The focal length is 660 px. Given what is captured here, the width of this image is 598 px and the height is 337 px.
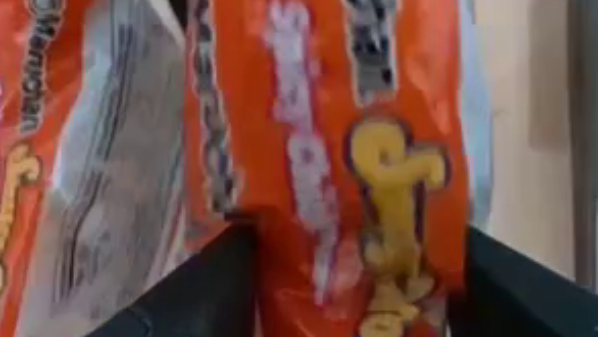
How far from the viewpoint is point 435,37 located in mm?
82

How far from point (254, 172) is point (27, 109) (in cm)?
8.5

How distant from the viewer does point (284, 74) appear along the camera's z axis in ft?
0.276

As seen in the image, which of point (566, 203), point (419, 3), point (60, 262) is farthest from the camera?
point (566, 203)

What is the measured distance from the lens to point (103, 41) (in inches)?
6.21

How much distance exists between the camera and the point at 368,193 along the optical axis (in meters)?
0.085

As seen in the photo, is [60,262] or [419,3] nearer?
[419,3]

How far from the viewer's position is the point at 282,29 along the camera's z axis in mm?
83

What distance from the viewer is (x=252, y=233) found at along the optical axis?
93 millimetres

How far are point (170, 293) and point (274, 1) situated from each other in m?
0.038

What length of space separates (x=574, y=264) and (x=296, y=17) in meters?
0.209

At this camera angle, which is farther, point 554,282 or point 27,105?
point 27,105

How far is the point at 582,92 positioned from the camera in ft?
0.884

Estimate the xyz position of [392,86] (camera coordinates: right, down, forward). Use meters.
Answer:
(0.012, -0.010, 0.082)

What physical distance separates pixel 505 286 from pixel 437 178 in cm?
1.6

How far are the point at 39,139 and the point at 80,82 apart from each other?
1.7 cm

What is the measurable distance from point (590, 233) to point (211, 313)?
219 mm

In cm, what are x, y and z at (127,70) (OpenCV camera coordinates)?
(-4.2, -2.4, 16.0)

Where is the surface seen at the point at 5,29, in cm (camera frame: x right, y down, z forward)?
(-7.1, -3.3, 15.6)

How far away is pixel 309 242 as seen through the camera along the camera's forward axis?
88 millimetres

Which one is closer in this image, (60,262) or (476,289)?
(476,289)

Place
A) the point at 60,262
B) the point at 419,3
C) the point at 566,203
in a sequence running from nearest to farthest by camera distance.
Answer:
the point at 419,3, the point at 60,262, the point at 566,203

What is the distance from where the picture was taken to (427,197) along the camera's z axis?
84 millimetres
